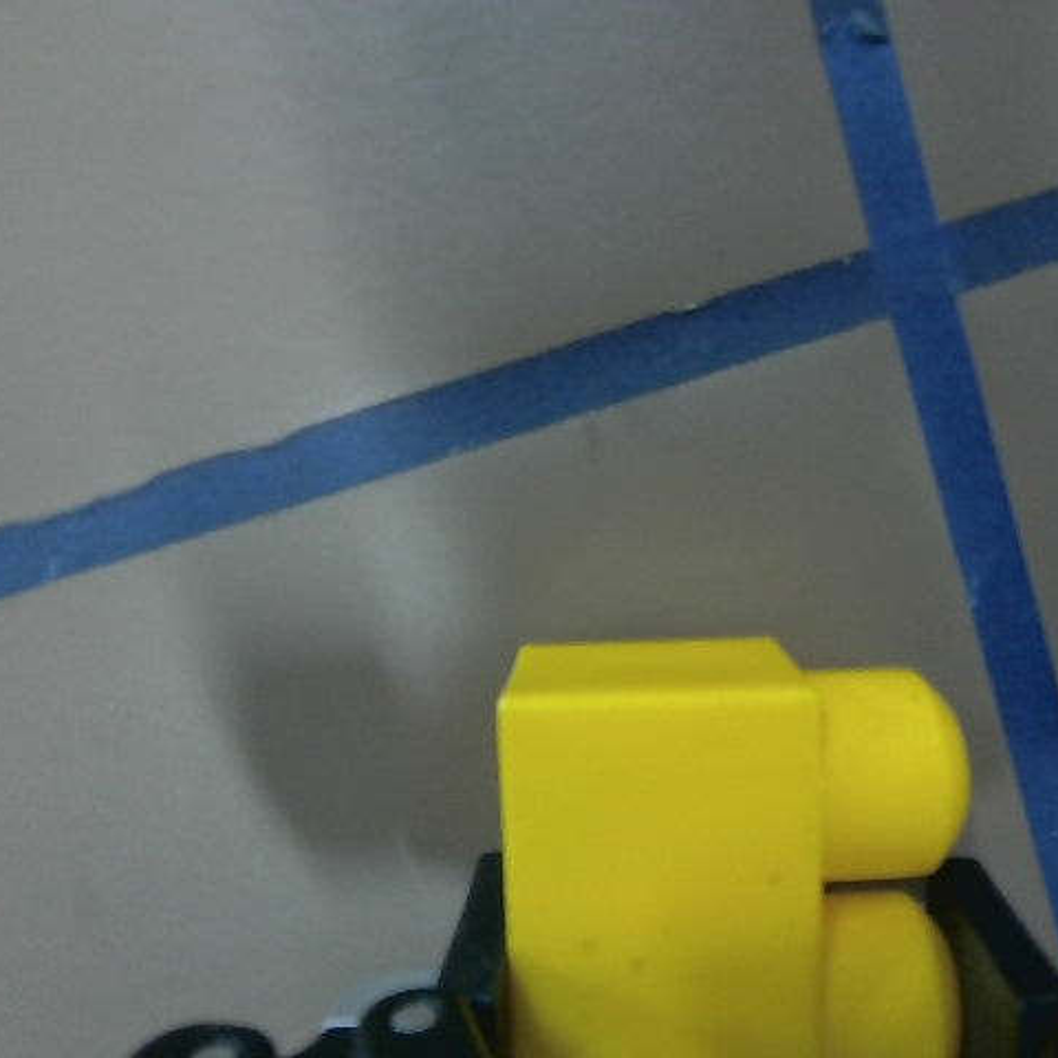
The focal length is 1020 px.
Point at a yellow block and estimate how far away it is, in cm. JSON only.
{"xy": [688, 783], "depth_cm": 12.3}
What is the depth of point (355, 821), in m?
0.159
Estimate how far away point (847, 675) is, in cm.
14.4
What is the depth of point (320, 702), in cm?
15.6
